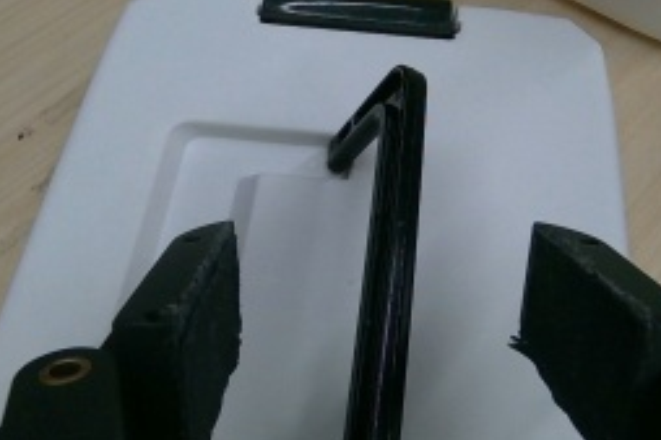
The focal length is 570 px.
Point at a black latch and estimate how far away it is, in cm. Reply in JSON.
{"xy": [360, 9], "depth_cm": 19.8}
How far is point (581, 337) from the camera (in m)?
0.085
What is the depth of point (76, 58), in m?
0.231
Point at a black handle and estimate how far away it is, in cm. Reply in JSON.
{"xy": [381, 305], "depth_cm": 11.1}
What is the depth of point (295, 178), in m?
0.176
